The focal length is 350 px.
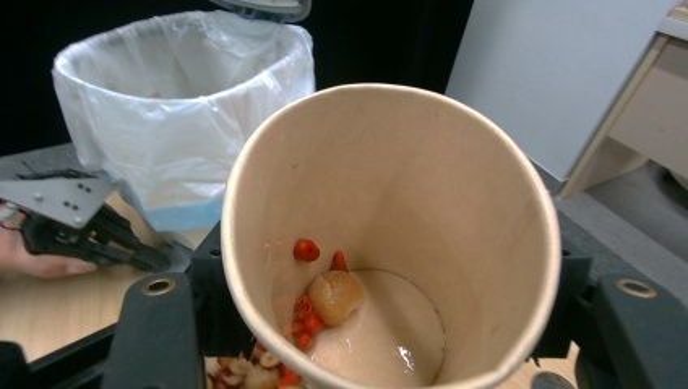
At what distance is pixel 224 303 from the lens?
7.6 centimetres

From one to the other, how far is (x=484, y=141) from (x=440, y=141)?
0.013m

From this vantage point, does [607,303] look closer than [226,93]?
Yes

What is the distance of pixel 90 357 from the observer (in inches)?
2.52

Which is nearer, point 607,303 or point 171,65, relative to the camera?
point 607,303

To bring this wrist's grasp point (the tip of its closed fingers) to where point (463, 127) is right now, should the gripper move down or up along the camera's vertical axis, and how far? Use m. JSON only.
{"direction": "up", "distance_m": 0.024}

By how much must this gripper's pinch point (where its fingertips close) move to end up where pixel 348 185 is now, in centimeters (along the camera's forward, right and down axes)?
(1.2, -0.7, -1.0)

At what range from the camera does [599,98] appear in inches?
49.04

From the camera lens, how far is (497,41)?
1.524m

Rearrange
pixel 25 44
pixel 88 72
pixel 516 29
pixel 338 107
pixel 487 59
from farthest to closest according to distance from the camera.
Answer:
pixel 487 59 > pixel 516 29 > pixel 25 44 > pixel 88 72 > pixel 338 107

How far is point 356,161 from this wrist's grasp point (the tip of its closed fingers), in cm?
1.8

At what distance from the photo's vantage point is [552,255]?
2.64 inches

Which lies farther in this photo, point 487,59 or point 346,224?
point 487,59

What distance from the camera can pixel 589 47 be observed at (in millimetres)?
1221

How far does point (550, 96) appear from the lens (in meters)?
1.396

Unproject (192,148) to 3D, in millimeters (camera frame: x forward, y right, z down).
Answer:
(280, -120, -37)

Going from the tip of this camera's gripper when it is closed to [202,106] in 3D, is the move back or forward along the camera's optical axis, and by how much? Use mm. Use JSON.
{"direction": "forward", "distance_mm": 155}

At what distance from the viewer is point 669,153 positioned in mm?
1130

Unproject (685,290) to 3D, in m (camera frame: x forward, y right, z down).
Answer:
(1.161, 1.134, 0.320)

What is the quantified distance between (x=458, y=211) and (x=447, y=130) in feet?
0.083

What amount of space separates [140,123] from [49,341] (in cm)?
26.8

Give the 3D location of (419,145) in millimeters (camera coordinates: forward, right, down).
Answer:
(104, 23, -15)

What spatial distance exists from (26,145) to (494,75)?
191.0 cm

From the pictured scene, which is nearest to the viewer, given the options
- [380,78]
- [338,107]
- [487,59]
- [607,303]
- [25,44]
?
[607,303]

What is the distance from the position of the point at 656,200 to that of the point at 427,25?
4.008 ft

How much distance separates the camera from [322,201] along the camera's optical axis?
0.124 meters

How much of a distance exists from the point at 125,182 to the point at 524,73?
1.571 m
